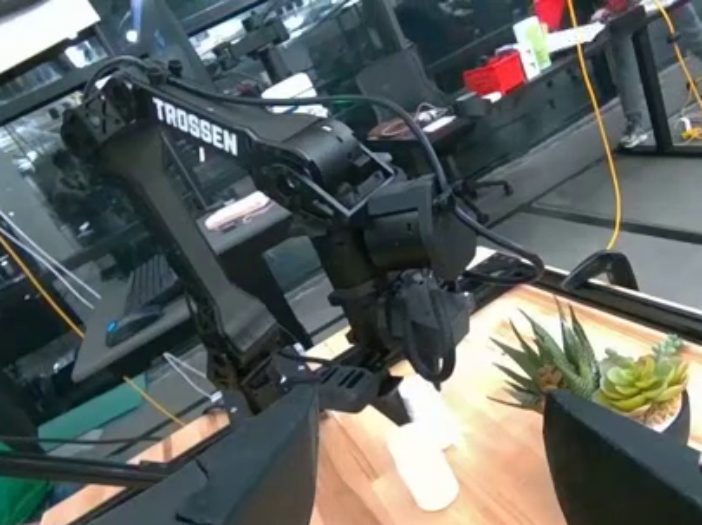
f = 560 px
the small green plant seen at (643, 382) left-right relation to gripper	right
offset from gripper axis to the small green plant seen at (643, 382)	right: 17.0 cm and down: 13.0 cm
